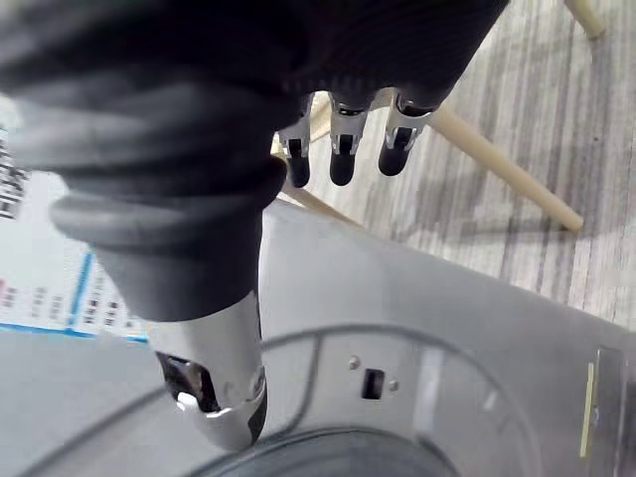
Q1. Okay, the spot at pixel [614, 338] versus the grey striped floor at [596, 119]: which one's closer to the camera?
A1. spot at pixel [614, 338]

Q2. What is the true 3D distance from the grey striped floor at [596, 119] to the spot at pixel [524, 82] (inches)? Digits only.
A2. 6.9

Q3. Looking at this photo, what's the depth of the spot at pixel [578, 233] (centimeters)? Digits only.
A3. 45.8

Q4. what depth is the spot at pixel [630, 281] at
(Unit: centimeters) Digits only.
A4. 39.3

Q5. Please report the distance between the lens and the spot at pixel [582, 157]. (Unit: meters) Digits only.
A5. 0.478

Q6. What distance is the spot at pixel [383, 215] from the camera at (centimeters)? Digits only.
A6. 85.2

